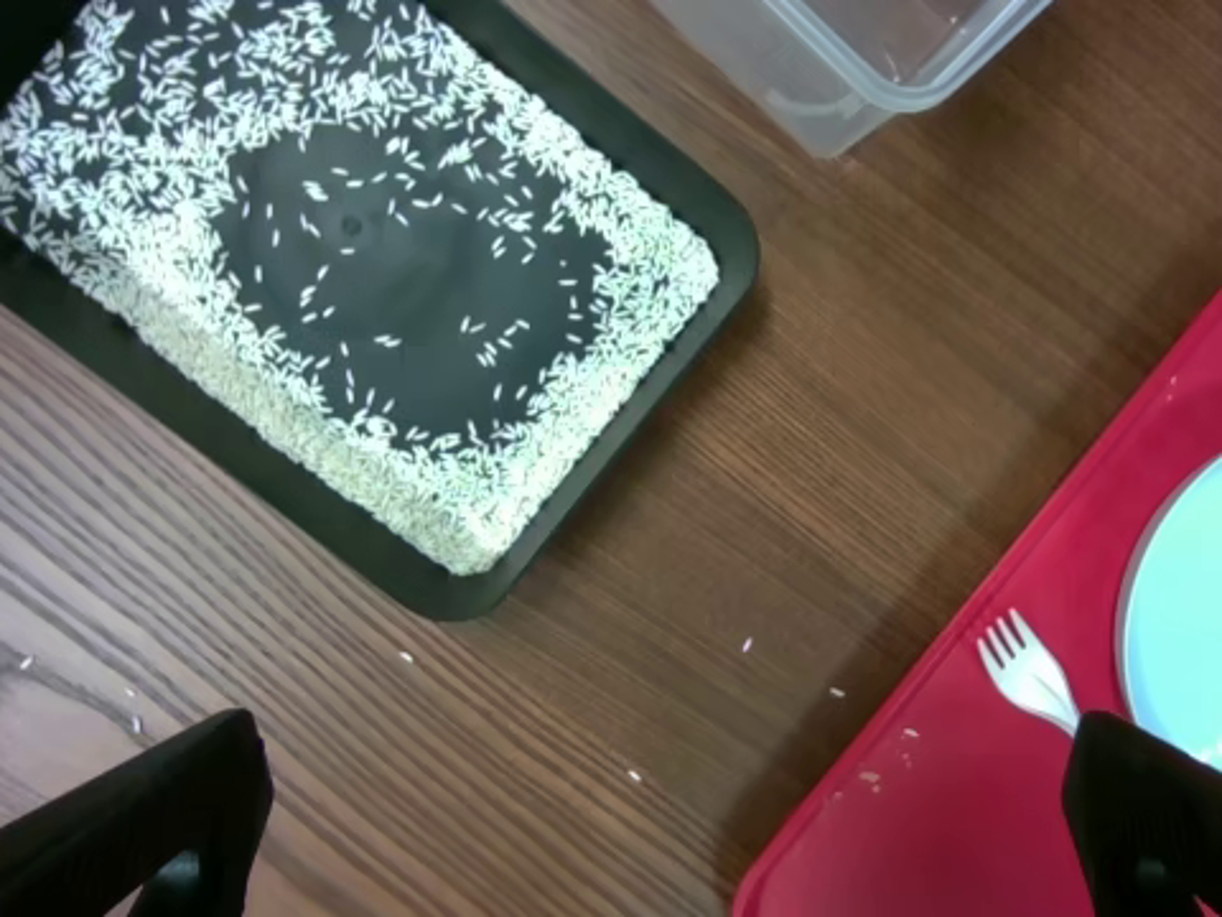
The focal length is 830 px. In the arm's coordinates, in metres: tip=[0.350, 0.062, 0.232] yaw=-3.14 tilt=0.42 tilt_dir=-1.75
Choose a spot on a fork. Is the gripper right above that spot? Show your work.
Fork: pixel (1024, 673)
Going straight down, the gripper lands at: (621, 514)
Gap right in the picture ≈ 0.171 m
Gap up in the picture ≈ -0.067 m
Picture right, in the arm's axes = (cos(yaw), sin(yaw)) = (cos(-3.14), sin(-3.14)) = (-1.000, -0.002)
Picture up, in the arm's axes = (-sin(yaw), cos(yaw)) = (0.002, -1.000)
Move = gap right × picture right + gap up × picture up = 0.171 × (-1.000, -0.002) + (-0.067) × (0.002, -1.000) = (-0.171, 0.067) m
Goal = tip + move = (0.350, 0.062) + (-0.171, 0.067) = (0.179, 0.129) m
Distance to move = √((-0.171)² + 0.067²) = 0.184 m
Lined up (within 0.02 m)? 0.184 ≥ 0.02, so no
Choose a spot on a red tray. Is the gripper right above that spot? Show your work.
Red tray: pixel (922, 831)
Going straight down, the gripper lands at: (621, 514)
Gap right in the picture ≈ 0.131 m
Gap up in the picture ≈ -0.138 m
Picture right, in the arm's axes = (cos(yaw), sin(yaw)) = (cos(-3.14), sin(-3.14)) = (-1.000, -0.002)
Picture up, in the arm's axes = (-sin(yaw), cos(yaw)) = (0.002, -1.000)
Move = gap right × picture right + gap up × picture up = 0.131 × (-1.000, -0.002) + (-0.138) × (0.002, -1.000) = (-0.131, 0.138) m
Goal = tip + move = (0.350, 0.062) + (-0.131, 0.138) = (0.219, 0.200) m
Distance to move = √((-0.131)² + 0.138²) = 0.190 m
Lined up (within 0.02 m)? 0.190 ≥ 0.02, so no
